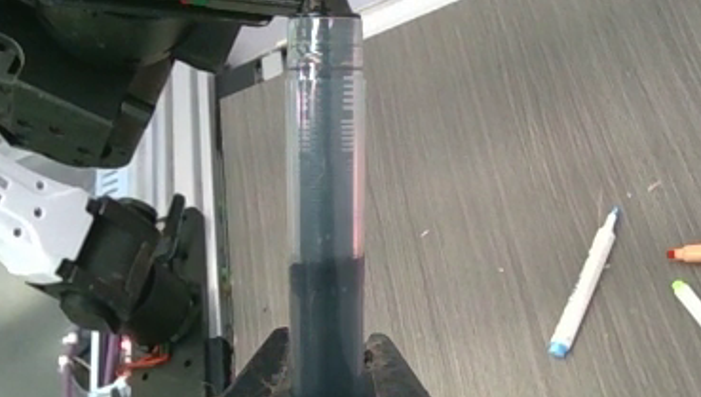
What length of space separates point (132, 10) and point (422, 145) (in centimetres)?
51.3

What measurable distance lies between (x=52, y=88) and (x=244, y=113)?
1.636ft

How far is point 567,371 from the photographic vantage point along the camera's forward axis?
20.76 inches

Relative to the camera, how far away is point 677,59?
61.3 centimetres

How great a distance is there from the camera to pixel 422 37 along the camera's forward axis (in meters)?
0.731

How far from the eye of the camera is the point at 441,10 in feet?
2.425

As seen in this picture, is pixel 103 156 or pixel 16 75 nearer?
pixel 16 75

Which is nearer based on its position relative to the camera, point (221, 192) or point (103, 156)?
point (103, 156)

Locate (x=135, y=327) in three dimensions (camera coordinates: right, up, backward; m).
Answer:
(-0.163, -0.098, -0.618)

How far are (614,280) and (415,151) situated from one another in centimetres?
19.8

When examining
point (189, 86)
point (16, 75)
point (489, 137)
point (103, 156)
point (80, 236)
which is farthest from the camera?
point (189, 86)

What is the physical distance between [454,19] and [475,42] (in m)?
0.036

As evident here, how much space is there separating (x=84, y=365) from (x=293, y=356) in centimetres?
63.1

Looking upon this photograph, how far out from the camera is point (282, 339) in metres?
0.139

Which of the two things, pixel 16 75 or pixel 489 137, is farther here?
pixel 489 137

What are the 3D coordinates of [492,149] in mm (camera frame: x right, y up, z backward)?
(110, 38, -640)

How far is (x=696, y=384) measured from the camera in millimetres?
491

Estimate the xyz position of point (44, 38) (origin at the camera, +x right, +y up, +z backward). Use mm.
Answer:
(-104, 54, -281)

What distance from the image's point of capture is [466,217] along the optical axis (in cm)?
61.8

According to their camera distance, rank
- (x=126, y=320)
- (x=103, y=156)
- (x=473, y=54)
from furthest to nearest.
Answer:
(x=473, y=54), (x=126, y=320), (x=103, y=156)

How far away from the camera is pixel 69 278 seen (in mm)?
537

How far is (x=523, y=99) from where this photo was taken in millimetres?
652

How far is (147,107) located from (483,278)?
33.3 cm
